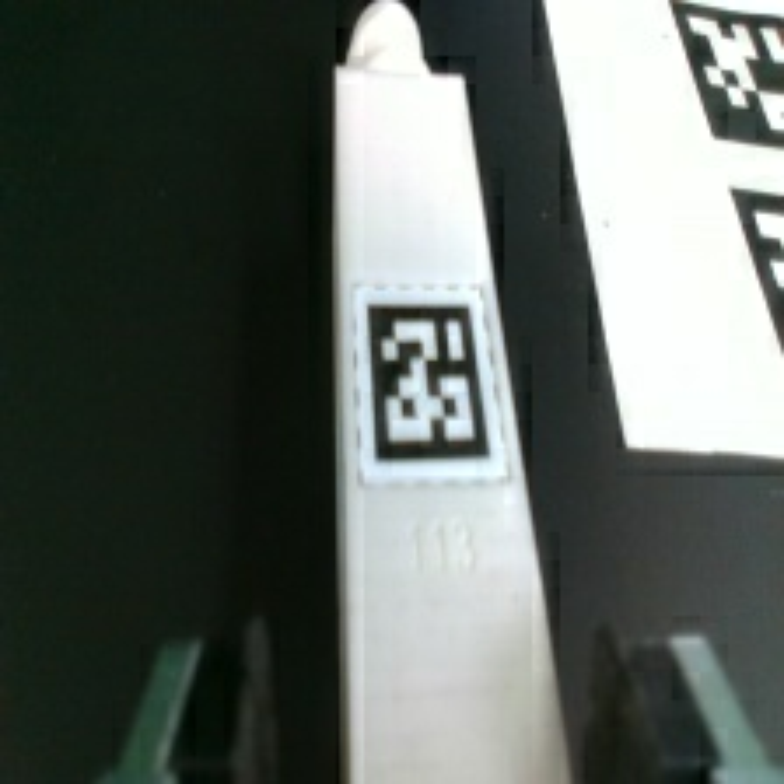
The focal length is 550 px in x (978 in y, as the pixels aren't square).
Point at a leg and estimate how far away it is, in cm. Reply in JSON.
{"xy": [439, 526], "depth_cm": 8.6}
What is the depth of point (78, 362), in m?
0.127
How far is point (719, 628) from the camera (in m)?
0.120
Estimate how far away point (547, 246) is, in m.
0.156
